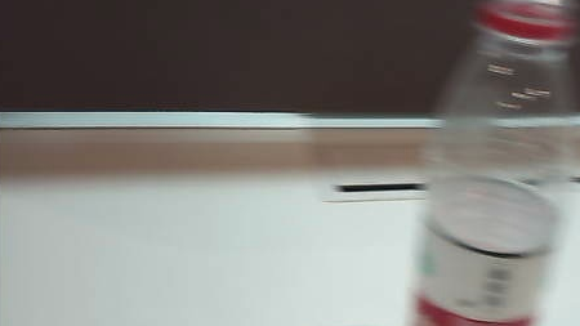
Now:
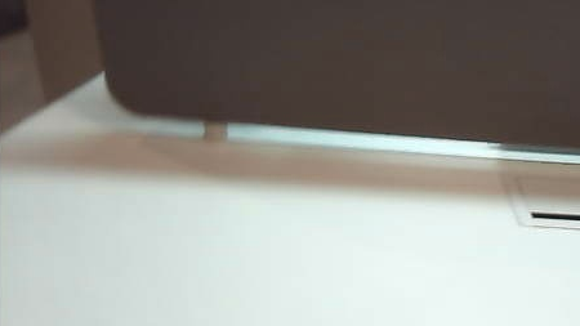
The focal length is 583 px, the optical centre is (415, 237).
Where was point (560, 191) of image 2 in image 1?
[370, 159]
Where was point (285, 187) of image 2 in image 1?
[60, 184]
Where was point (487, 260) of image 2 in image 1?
[292, 245]
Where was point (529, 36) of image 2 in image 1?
[319, 0]
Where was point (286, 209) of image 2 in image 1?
[61, 211]
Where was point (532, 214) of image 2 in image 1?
[341, 187]
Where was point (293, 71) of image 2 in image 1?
[54, 48]
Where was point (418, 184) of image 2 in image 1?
[220, 165]
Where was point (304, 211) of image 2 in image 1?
[84, 212]
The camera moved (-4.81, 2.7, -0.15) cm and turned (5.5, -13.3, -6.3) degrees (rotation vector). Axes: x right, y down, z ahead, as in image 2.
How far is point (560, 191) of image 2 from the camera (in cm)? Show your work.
In image 1: (370, 159)
Lens distortion: small
Without the rotation = (370, 159) rotated by (-5.5, 13.3, 6.3) degrees = (512, 218)
Disparity in x = 512 − 560 = -48 px
Pixels from centre = 512 − 415 = 97 px
Depth = (focal length × move right − pixels from centre × move ahead) ÷ disparity = (583 × (-4.81) − 97 × (-0.15)) ÷ (-48) = (-2804.23 − (-14.55)) ÷ (-48) = -2789.68 ÷ (-48) = 58.1 cm
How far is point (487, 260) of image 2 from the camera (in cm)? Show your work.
In image 1: (292, 245)
Lens distortion: small
Without the rotation = (292, 245) rotated by (-5.5, 13.3, 6.3) degrees = (425, 295)
Disparity in x = 425 − 487 = -62 px
Pixels from centre = 425 − 415 = 10 px
Depth = (focal length × move right − pixels from centre × move ahead) ÷ disparity = (583 × (-4.81) − 10 × (-0.15)) ÷ (-62) = (-2804.23 − (-1.5)) ÷ (-62) = -2802.73 ÷ (-62) = 45.2 cm
